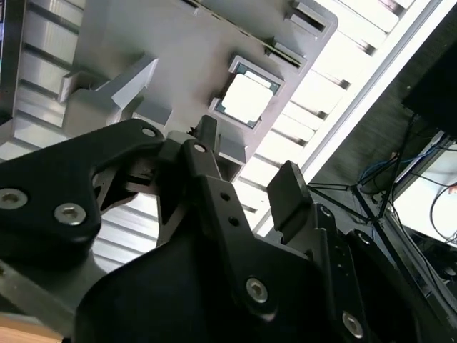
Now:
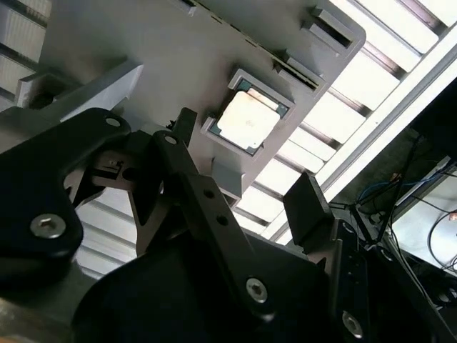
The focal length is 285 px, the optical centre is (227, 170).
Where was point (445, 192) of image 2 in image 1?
[443, 167]
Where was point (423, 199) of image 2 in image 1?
[421, 175]
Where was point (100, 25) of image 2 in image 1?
[121, 28]
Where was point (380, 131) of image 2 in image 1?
[359, 100]
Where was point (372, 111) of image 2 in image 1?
[350, 84]
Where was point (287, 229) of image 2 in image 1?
hidden
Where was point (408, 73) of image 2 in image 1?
[376, 49]
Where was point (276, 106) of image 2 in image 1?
[269, 84]
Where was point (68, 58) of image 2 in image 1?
[96, 57]
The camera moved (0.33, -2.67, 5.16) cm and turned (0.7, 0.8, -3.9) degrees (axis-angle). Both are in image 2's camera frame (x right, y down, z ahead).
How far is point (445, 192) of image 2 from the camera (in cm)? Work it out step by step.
In image 1: (443, 167)
Lens distortion: small
With the camera's turn undone = (443, 167) rotated by (-0.7, -0.8, 3.9) degrees = (436, 185)
Disparity in x = 436 − 445 = -9 px, too small to triangulate
Depth by eye ≈ 112.3 cm
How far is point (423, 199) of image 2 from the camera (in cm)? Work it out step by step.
In image 1: (421, 175)
Lens distortion: small
With the camera's turn undone = (421, 175) rotated by (-0.7, -0.8, 3.9) degrees = (414, 191)
Disparity in x = 414 − 423 = -9 px, too small to triangulate
Depth by eye ≈ 114.6 cm
